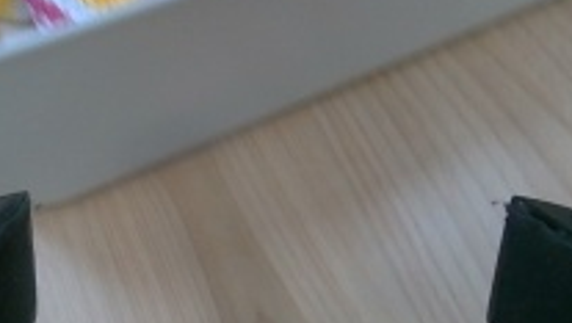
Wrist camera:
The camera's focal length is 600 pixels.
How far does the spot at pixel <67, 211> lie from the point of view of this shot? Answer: around 21.3 centimetres
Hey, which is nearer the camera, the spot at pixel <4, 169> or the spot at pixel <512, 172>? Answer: the spot at pixel <4, 169>
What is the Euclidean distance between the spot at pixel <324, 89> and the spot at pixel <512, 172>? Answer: around 7.1 centimetres
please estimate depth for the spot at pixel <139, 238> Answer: around 20.8 centimetres
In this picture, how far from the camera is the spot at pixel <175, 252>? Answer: around 20.6 centimetres
